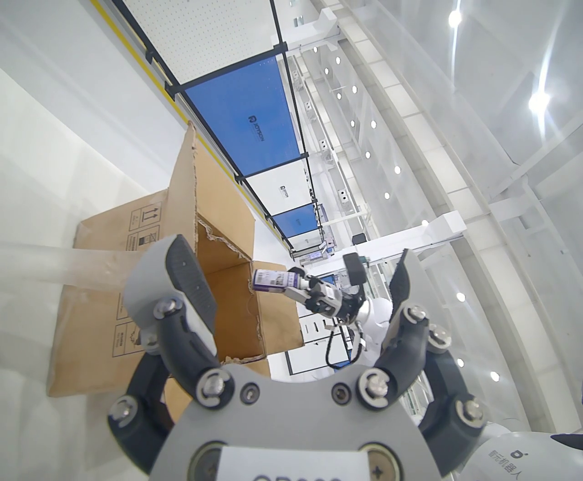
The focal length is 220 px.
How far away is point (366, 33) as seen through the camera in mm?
5361

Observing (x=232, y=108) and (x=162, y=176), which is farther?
(x=232, y=108)

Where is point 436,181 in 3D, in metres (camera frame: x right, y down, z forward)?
(2.962, -1.246, 4.509)

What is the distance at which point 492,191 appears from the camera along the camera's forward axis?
3928 mm

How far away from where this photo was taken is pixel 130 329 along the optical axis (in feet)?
0.724

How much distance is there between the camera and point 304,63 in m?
6.856

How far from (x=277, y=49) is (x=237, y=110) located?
681mm

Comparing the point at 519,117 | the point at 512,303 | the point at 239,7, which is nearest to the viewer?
the point at 239,7

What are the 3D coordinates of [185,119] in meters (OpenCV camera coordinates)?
(-1.096, -1.198, 2.085)

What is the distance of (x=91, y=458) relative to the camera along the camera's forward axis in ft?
0.752

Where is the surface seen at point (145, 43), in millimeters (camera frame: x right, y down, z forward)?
(-1195, -1549, 1578)

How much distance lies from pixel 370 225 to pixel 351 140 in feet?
9.205

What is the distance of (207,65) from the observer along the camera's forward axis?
5.953 feet

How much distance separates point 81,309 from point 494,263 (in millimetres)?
5490

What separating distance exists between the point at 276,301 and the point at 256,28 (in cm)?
217.0

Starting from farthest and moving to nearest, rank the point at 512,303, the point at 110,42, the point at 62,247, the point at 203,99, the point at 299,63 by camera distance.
the point at 299,63
the point at 512,303
the point at 203,99
the point at 110,42
the point at 62,247

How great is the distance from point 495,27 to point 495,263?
3.958 m

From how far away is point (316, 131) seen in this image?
663.4 cm

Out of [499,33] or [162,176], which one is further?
[499,33]

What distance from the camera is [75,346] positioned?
22.7 centimetres

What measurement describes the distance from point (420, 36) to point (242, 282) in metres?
6.194

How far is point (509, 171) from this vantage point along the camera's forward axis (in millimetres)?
3496

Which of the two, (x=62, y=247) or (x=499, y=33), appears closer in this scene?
(x=62, y=247)
